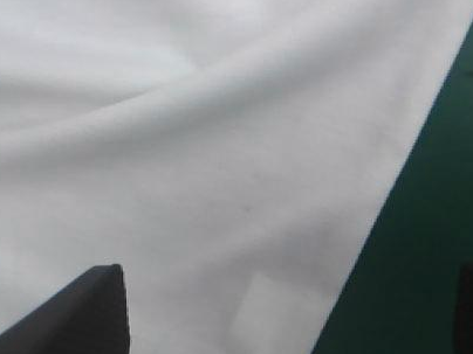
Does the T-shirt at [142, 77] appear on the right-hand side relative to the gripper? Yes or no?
no
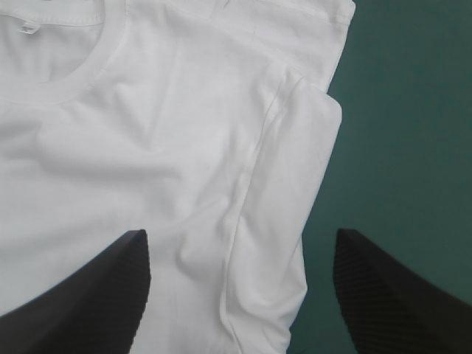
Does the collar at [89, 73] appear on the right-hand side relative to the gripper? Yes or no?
no
